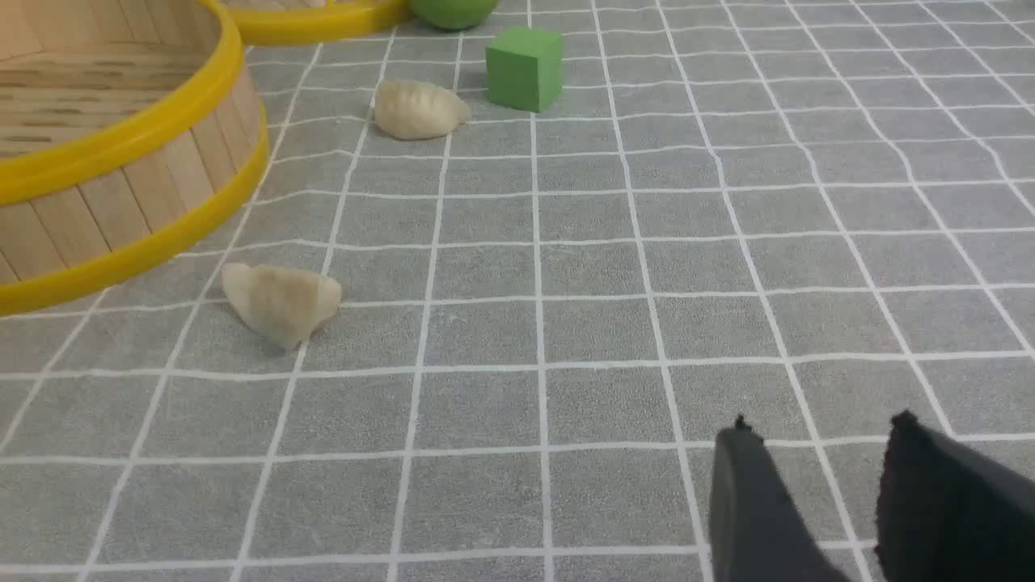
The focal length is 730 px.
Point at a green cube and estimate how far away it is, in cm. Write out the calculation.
Location: (522, 53)
Edges: (487, 69), (561, 69)
Span in pixels = 561 − 487 = 74 px
Actual span ≈ 4.4 cm
Distance = focal length × actual span ÷ span in pixels = 730 × 4.4 ÷ 74 = 43.4 cm
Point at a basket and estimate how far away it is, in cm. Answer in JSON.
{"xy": [134, 146], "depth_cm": 30.8}
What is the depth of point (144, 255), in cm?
33.4
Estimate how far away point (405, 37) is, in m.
0.521
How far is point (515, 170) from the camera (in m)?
0.390
